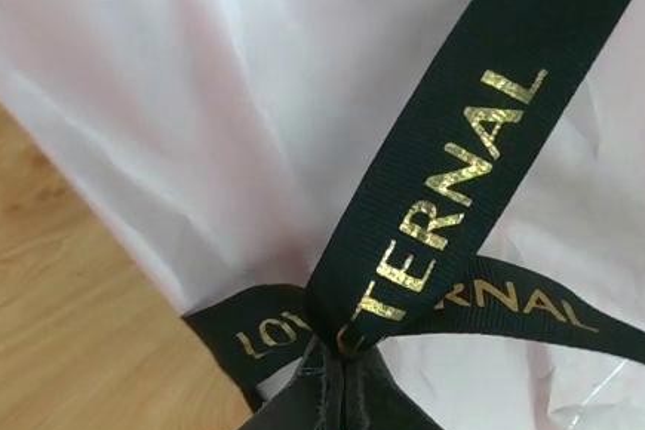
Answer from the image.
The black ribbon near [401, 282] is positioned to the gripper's right.
